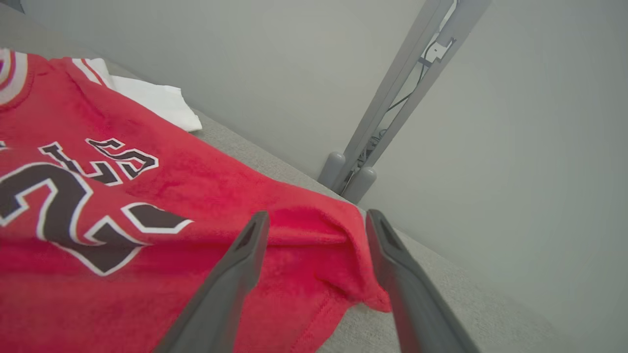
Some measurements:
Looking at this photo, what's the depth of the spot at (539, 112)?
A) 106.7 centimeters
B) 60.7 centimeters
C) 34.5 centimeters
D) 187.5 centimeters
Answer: C) 34.5 centimeters
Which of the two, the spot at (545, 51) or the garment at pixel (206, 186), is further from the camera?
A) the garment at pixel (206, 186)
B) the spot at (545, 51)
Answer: B) the spot at (545, 51)
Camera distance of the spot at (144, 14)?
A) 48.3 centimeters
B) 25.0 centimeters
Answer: A) 48.3 centimeters
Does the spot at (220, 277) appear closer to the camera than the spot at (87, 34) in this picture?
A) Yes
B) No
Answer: A) Yes
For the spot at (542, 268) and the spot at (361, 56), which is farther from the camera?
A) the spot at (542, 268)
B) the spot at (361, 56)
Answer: A) the spot at (542, 268)
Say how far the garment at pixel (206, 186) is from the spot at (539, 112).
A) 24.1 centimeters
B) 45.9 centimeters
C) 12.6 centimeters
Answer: B) 45.9 centimeters
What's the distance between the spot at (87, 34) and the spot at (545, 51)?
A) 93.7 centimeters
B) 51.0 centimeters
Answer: A) 93.7 centimeters
